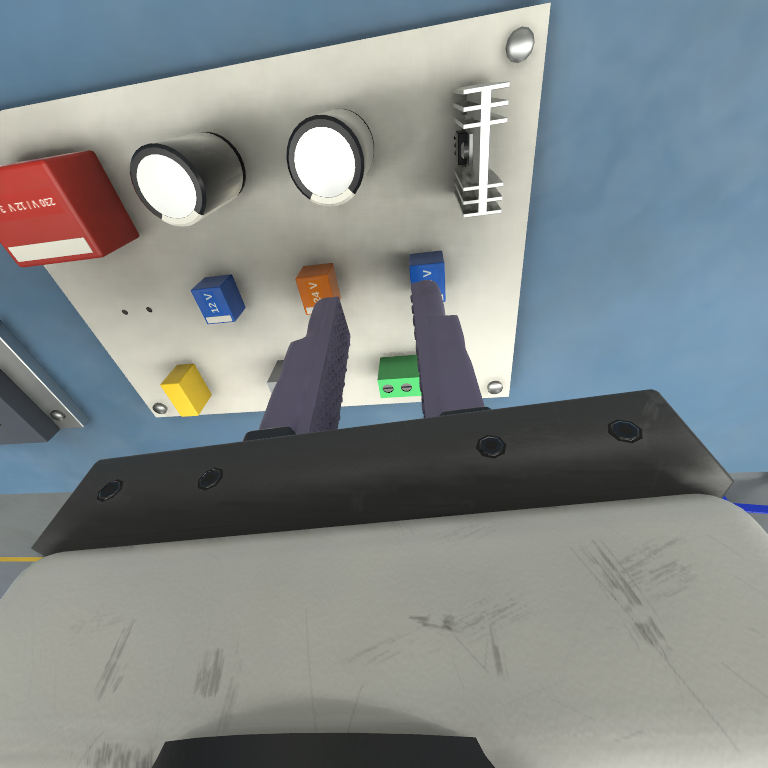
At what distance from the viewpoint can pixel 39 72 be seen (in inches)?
5.74

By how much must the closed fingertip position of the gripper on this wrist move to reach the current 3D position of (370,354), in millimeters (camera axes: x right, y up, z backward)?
(-6, -13, -59)

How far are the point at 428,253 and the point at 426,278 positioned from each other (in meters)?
0.01

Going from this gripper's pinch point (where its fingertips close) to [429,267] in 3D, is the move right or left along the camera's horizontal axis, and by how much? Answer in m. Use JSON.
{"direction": "right", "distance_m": 0.022}

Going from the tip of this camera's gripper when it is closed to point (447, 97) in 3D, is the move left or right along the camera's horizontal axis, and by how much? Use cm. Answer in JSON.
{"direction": "right", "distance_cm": 2.5}

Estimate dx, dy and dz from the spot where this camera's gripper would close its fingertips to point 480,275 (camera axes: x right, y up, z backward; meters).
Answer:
(0.049, 0.022, -0.026)

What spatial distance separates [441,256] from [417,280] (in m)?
0.01

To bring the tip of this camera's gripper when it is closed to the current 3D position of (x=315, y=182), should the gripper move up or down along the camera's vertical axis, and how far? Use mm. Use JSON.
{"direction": "up", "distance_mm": 36}

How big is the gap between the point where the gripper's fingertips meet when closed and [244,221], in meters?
0.08

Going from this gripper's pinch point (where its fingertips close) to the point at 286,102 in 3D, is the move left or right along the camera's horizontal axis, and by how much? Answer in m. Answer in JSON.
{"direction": "left", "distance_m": 0.035}

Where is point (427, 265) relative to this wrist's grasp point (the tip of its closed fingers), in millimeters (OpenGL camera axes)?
(21, 22, -9)

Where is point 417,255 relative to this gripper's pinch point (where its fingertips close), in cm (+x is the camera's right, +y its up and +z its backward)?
(1.8, 2.9, -1.8)

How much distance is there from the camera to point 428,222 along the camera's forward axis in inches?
6.36

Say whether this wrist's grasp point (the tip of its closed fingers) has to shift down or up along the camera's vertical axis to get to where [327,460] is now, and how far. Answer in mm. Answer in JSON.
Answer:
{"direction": "down", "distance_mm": 44}

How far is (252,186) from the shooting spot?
0.16 metres

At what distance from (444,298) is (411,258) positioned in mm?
24

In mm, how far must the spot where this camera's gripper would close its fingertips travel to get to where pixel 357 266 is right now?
40

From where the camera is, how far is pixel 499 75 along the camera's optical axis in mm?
129

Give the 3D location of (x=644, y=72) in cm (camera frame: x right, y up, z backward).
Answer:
(9.7, 11.6, -13.5)

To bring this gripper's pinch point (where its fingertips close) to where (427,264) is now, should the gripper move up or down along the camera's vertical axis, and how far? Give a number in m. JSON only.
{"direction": "up", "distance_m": 0.022}
